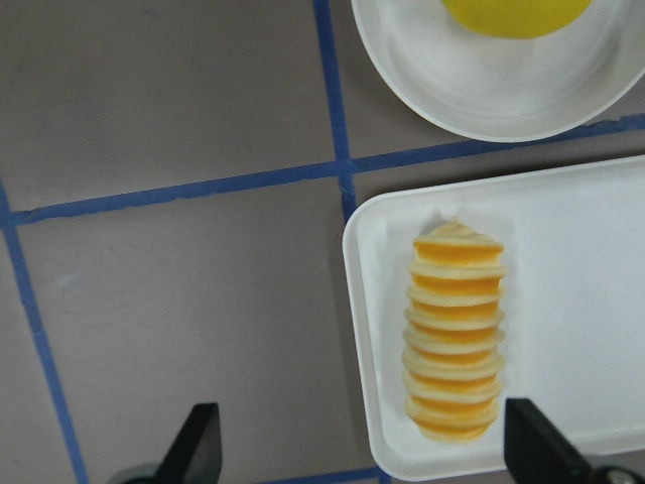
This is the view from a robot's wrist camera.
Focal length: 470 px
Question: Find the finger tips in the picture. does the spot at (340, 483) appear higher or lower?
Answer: lower

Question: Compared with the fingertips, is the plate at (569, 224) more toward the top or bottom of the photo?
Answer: top

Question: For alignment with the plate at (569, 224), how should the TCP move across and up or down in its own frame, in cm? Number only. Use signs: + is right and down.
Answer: 15.7, -5.1

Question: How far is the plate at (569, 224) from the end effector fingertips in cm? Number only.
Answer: 23.8

